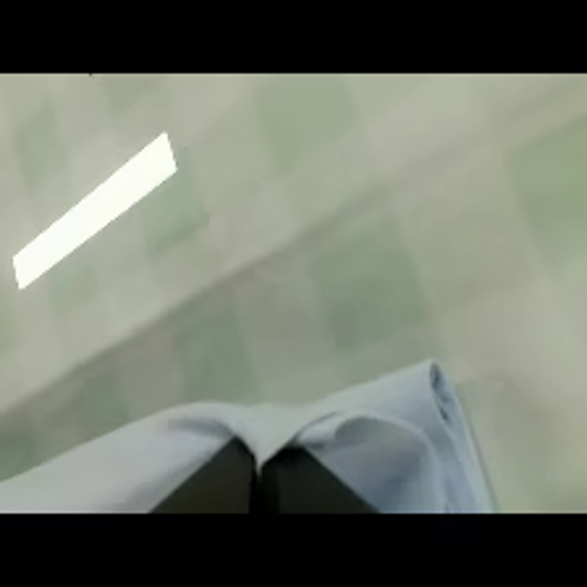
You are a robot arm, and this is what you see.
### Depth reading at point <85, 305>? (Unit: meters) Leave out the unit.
0.316

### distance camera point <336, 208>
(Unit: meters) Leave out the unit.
0.228

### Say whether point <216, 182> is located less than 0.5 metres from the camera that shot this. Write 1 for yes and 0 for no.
1

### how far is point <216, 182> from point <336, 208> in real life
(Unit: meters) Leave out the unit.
0.062

